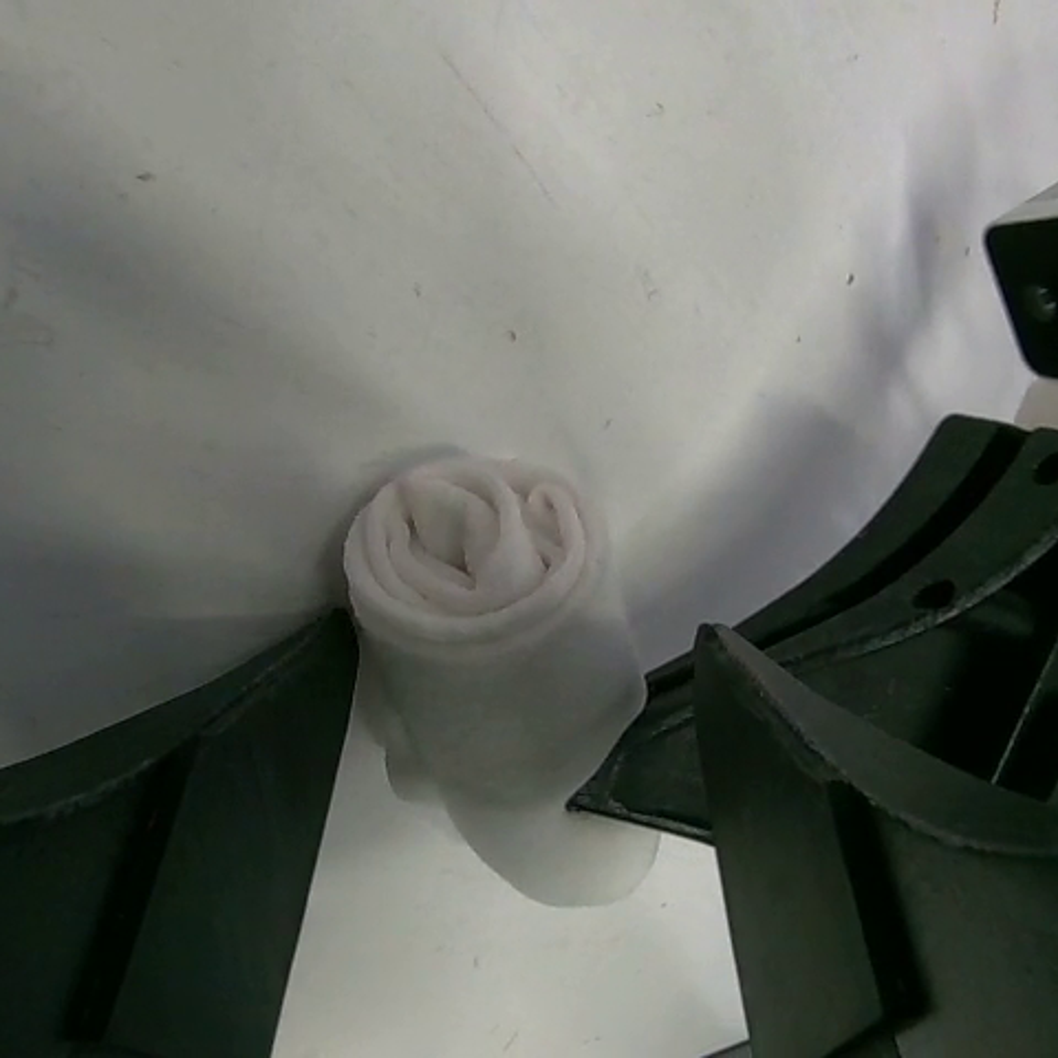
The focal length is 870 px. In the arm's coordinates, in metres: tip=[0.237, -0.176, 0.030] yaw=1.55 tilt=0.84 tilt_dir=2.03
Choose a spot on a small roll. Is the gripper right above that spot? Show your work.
Small roll: at (503, 682)
Where the gripper would land: (518, 637)
Offset right in the image: about -0.009 m
Offset up in the image: about -0.001 m
Image right, in the arm's axes = (cos(yaw), sin(yaw)) = (cos(1.55), sin(1.55)) = (0.021, 1.000)
Image up, in the arm's axes = (-sin(yaw), cos(yaw)) = (-1.000, 0.021)
Move = offset right * image right + offset up * image up = -0.009 * (0.021, 1.000) + (-0.001) * (-1.000, 0.021) = (0.001, -0.009) m
New position = tip + move = (0.237, -0.176) + (0.001, -0.009) = (0.238, -0.185) m
Length of the move = sqrt(0.001^2 + (-0.009)^2) = 0.009 m
Lined up (within 0.02 m)? 0.009 < 0.02, so yes
